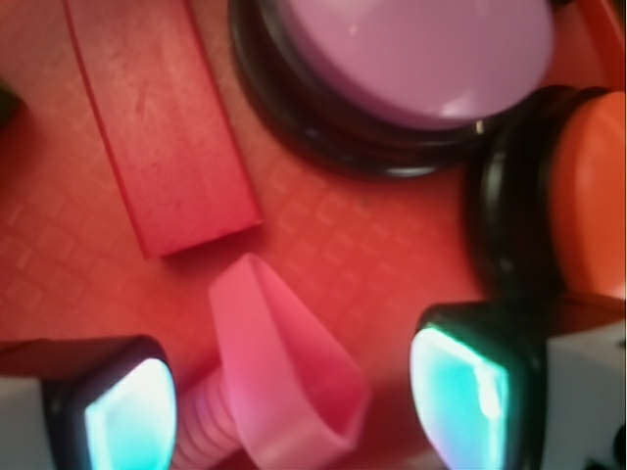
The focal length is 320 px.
- What distance separates the red rectangular block located at (162, 126) from the camera? Tell me briefly.
- 73 mm or so.
- What distance separates the pink button located at (421, 54) from the camera? Tell me briefly.
- 65 mm or so.
- What distance separates the orange button located at (589, 205) from the camera? Tell me briefly.
- 72 mm or so.
- What distance separates the spot at pixel (464, 104) from the camera? Tell me briefly.
- 67 mm or so.
- What distance separates the spot at pixel (314, 178) from the camera? Tell me briefly.
- 94 mm or so.
- What distance separates the spot at pixel (192, 314) from the camera? Tell me briefly.
- 87 mm or so.
- What distance separates the pink toy bolt located at (283, 382) from the camera? Tell me briefly.
- Looks like 52 mm.
- Depth reading at the spot at pixel (577, 234)? Tell me briefly.
- 73 mm from the camera.
